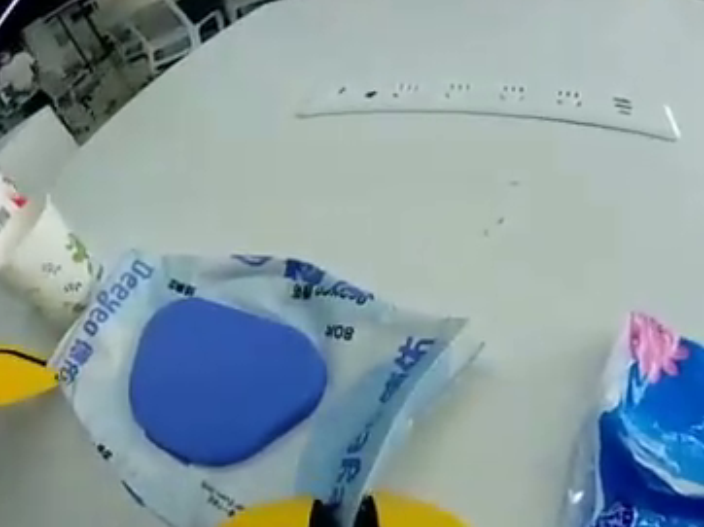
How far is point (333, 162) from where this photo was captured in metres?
0.264

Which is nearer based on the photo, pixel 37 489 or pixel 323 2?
pixel 37 489

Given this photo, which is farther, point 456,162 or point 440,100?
point 440,100

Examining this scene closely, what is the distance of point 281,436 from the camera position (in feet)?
0.461

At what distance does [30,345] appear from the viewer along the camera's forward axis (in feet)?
0.797

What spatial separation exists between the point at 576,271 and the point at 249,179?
0.215m

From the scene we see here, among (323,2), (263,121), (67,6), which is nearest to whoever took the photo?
(263,121)

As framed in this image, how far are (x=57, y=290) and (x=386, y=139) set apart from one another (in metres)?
0.228

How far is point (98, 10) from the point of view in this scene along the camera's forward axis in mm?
3447

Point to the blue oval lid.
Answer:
(230, 380)

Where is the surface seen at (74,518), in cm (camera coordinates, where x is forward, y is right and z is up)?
(14.1, -13.8, -12.3)

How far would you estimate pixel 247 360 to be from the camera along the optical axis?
16.3 centimetres

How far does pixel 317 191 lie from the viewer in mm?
246

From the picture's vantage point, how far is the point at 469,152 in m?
0.234

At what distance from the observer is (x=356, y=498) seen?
10.5cm

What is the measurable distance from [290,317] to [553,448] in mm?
118

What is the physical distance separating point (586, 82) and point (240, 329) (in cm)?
30.3

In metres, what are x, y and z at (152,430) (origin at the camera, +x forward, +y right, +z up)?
(0.151, -0.085, -0.070)
